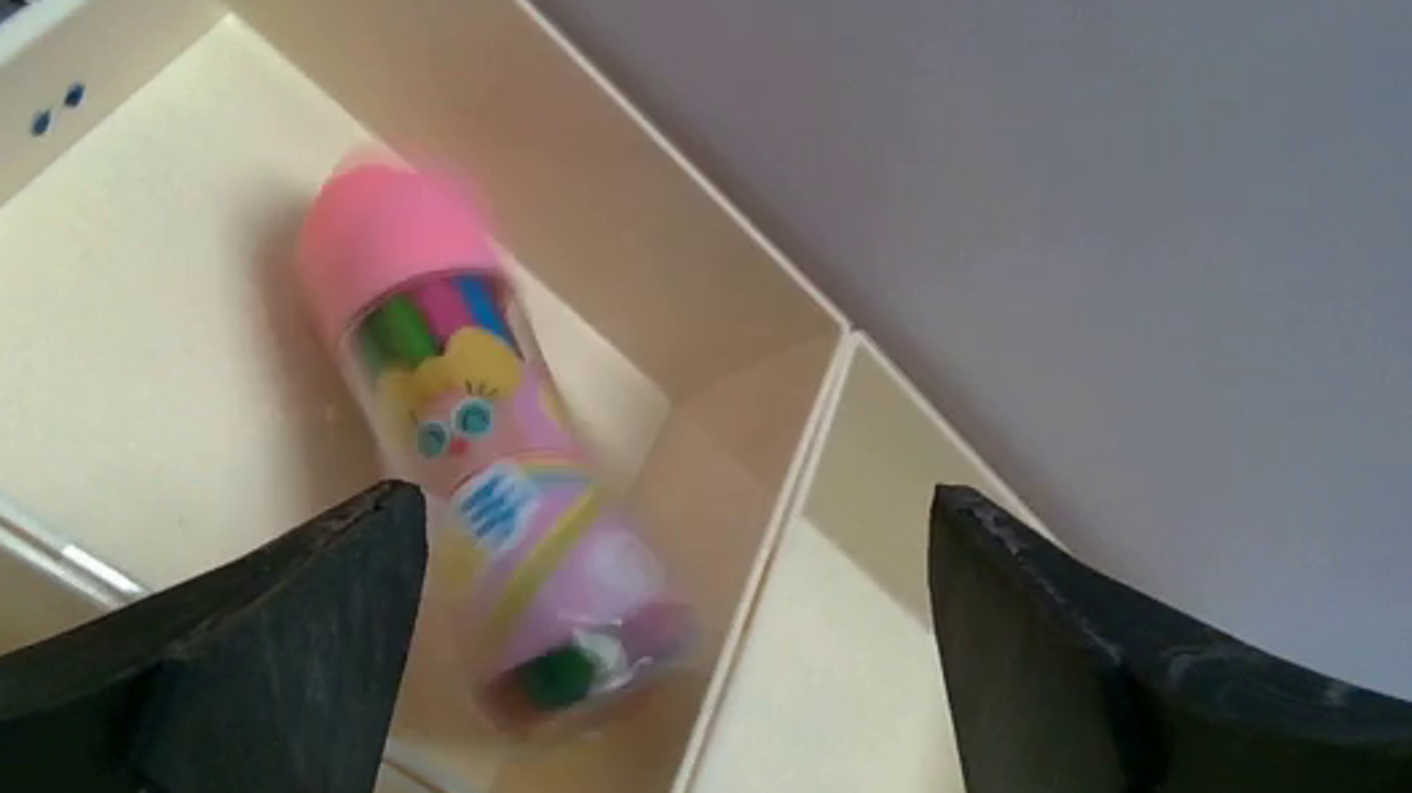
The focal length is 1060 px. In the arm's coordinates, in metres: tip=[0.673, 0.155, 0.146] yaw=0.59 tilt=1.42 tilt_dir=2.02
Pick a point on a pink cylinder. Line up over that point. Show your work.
Pink cylinder: at (475, 462)
Going straight down, the gripper lands at: (314, 647)
Offset right in the image ≈ 0.003 m
Offset up in the image ≈ 0.028 m
Image right, in the arm's axes = (cos(yaw), sin(yaw)) = (cos(0.59), sin(0.59)) = (0.831, 0.556)
Image up, in the arm's axes = (-sin(yaw), cos(yaw)) = (-0.556, 0.831)
Move = offset right × image right + offset up × image up = 0.003 × (0.831, 0.556) + 0.028 × (-0.556, 0.831) = (-0.013, 0.025) m
New position = tip + move = (0.673, 0.155) + (-0.013, 0.025) = (0.660, 0.180) m
Length of the move = √((-0.013)² + 0.025²) = 0.028 m
Lined up already (within 0.02 m)? 0.028 ≥ 0.02, so no
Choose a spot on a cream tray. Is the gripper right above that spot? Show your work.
Cream tray: at (756, 309)
Going straight down, the gripper lands at: (314, 647)
Offset right in the image ≈ 0.079 m
Offset up in the image ≈ 0.093 m
Image right, in the arm's axes = (cos(yaw), sin(yaw)) = (cos(0.59), sin(0.59)) = (0.831, 0.556)
Image up, in the arm's axes = (-sin(yaw), cos(yaw)) = (-0.556, 0.831)
Move = offset right × image right + offset up × image up = 0.079 × (0.831, 0.556) + 0.093 × (-0.556, 0.831) = (0.014, 0.121) m
New position = tip + move = (0.673, 0.155) + (0.014, 0.121) = (0.687, 0.276) m
Length of the move = √(0.014² + 0.121²) = 0.122 m
Lined up (within 0.02 m)? 0.122 ≥ 0.02, so no
